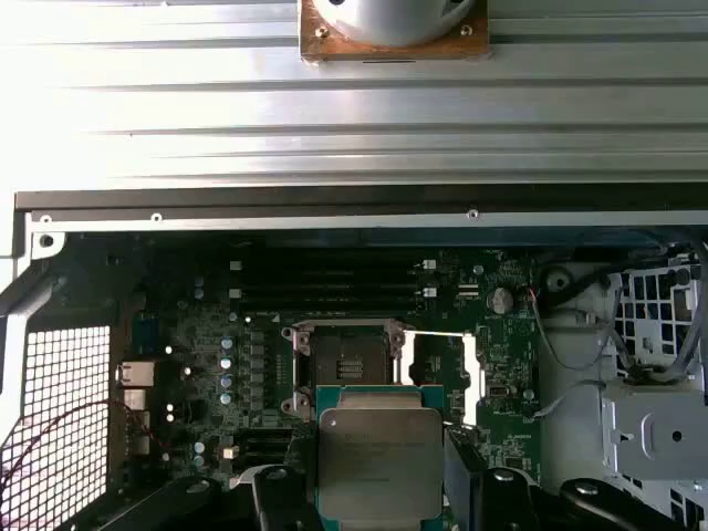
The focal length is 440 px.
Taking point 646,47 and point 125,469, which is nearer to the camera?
point 125,469

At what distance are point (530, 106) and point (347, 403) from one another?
12.24 inches

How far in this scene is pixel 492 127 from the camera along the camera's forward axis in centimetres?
36.0

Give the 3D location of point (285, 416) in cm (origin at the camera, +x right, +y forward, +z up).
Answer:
(-5.2, 32.8, -11.0)

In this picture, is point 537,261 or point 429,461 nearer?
point 429,461

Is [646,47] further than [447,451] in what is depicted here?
Yes

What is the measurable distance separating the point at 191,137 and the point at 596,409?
0.394 m

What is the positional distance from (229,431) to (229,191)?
8.30 inches

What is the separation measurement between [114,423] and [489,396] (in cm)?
26.9

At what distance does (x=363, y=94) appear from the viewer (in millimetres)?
363

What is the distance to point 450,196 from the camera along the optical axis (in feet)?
0.617

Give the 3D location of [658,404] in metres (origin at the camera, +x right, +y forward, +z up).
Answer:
(0.173, 0.246, -0.076)

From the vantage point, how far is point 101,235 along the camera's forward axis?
0.237 metres

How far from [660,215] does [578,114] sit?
0.210 m

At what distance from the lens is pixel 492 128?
360 millimetres

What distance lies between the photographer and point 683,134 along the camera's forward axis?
356 millimetres

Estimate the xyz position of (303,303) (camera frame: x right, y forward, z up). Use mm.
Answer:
(-39, 334, -25)

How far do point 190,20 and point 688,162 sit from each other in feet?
1.419

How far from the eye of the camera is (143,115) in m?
0.365

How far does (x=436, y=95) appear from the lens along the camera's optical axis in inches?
14.27

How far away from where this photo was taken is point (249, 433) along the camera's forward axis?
0.325 m

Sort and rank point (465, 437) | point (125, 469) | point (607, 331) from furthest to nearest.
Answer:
point (607, 331), point (125, 469), point (465, 437)

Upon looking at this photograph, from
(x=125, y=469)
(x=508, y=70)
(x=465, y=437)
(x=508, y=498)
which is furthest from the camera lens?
(x=508, y=70)
